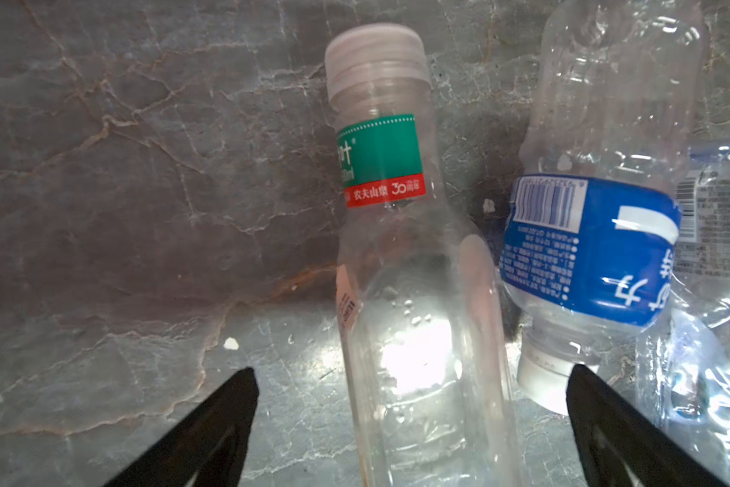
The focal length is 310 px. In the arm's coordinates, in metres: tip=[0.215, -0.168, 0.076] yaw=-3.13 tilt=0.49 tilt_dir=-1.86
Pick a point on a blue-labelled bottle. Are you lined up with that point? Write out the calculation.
Blue-labelled bottle: pixel (593, 220)
Spot straight below the gripper: (408, 368)
Offset right in the picture: about 0.068 m
Offset up in the picture: about 0.045 m
Picture right, in the arm's axes = (cos(yaw), sin(yaw)) = (cos(-3.13), sin(-3.13)) = (-1.000, -0.012)
Picture up, in the arm's axes = (-sin(yaw), cos(yaw)) = (0.012, -1.000)
Move = offset right * picture right + offset up * picture up = 0.068 * (-1.000, -0.012) + 0.045 * (0.012, -1.000) = (-0.067, -0.046) m
Goal = tip + move = (0.215, -0.168) + (-0.067, -0.046) = (0.148, -0.214) m
Distance to move = sqrt((-0.067)^2 + (-0.046)^2) = 0.081 m
Lined up (within 0.02 m)? 0.081 >= 0.02, so no
